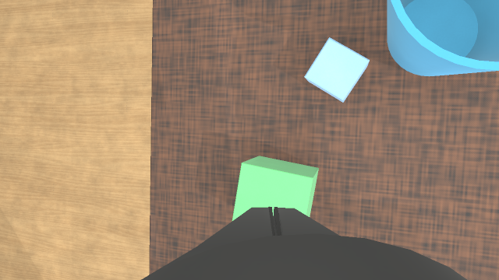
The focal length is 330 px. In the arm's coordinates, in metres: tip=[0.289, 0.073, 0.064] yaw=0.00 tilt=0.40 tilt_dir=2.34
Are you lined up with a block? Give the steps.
Block: at (274, 185)
Going straight down, the gripper lands at: (301, 177)
Gap right in the picture ≈ -0.016 m
Gap up in the picture ≈ -0.006 m
Picture right, in the arm's axes = (cos(yaw), sin(yaw)) = (cos(0.00), sin(0.00)) = (1.000, 0.000)
Picture up, in the arm's axes = (-sin(yaw), cos(yaw)) = (0.000, 1.000)
Move = gap right × picture right + gap up × picture up = -0.016 × (1.000, 0.000) + (-0.006) × (0.000, 1.000) = (-0.016, -0.006) m
Target = tip + move = (0.289, 0.073) + (-0.016, -0.006) = (0.273, 0.067) m
Distance to move = √((-0.016)² + (-0.006)²) = 0.017 m
Lined up (within 0.02 m)? 0.017 < 0.02, so yes
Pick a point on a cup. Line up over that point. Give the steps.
Cup: at (447, 30)
Going straight down, the gripper lands at: (301, 177)
Gap right in the picture ≈ 0.084 m
Gap up in the picture ≈ 0.095 m
Picture right, in the arm's axes = (cos(yaw), sin(yaw)) = (cos(0.00), sin(0.00)) = (1.000, 0.000)
Picture up, in the arm's axes = (-sin(yaw), cos(yaw)) = (0.000, 1.000)
Move = gap right × picture right + gap up × picture up = 0.084 × (1.000, 0.000) + 0.095 × (0.000, 1.000) = (0.084, 0.095) m
Target = tip + move = (0.289, 0.073) + (0.084, 0.095) = (0.373, 0.168) m
Distance to move = √(0.084² + 0.095²) = 0.127 m
Lined up already (within 0.02 m)? 0.127 ≥ 0.02, so no
